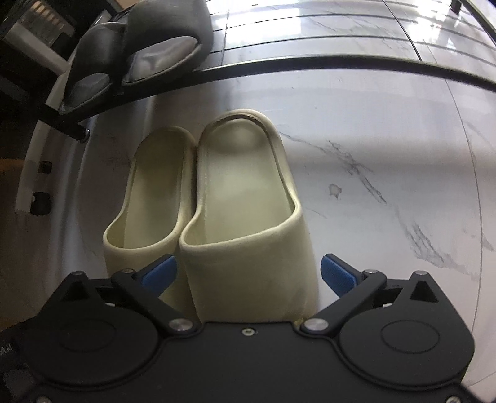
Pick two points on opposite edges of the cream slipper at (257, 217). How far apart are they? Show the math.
True size ~ 9.0 cm
Endpoints: (179, 238), (301, 206)
Size in the image = sqrt((301 - 179)**2 + (238 - 206)**2) = 126 px
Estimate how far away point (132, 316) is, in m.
0.056
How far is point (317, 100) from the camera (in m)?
0.210
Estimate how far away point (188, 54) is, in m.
0.186
